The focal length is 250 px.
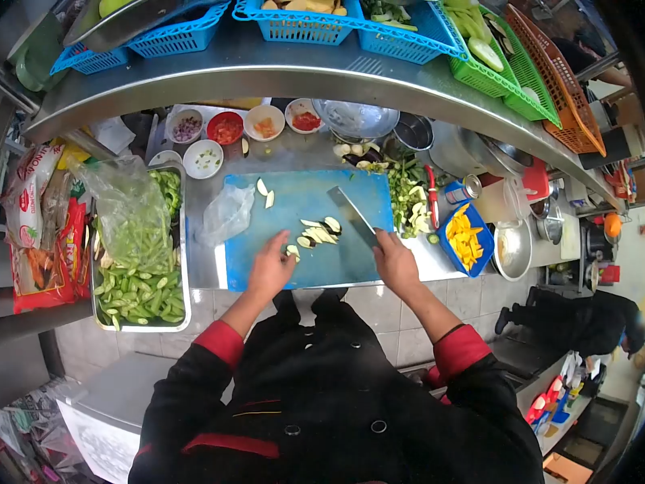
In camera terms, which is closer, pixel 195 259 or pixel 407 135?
pixel 195 259

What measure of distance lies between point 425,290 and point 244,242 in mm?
428

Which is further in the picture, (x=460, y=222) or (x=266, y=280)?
(x=460, y=222)

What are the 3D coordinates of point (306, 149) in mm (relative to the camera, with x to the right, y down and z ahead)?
(-43, -257, 660)

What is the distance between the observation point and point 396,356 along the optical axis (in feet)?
5.20

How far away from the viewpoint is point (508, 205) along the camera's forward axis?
54.5cm

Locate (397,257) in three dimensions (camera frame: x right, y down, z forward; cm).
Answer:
(14.7, 2.9, 47.5)

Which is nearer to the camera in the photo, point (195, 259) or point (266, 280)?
point (266, 280)

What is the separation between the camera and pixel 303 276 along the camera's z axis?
0.62 metres

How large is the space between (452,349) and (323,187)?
1.563 feet

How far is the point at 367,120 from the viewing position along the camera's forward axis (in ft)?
1.79

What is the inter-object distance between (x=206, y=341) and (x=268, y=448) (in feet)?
0.87

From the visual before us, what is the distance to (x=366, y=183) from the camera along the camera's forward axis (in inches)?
25.64

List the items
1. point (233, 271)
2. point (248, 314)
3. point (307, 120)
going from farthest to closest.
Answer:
1. point (307, 120)
2. point (233, 271)
3. point (248, 314)

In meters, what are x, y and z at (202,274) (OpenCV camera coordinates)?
(-0.308, 0.084, 0.582)

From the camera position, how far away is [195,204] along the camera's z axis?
0.59m

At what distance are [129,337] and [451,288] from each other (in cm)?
242.2

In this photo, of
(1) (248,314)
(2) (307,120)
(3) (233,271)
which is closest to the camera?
(1) (248,314)

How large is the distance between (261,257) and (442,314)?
14.67 inches

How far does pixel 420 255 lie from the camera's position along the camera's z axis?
27.98 inches

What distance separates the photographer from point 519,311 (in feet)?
5.45

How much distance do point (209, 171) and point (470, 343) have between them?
707 mm

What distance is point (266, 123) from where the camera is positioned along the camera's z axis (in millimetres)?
626
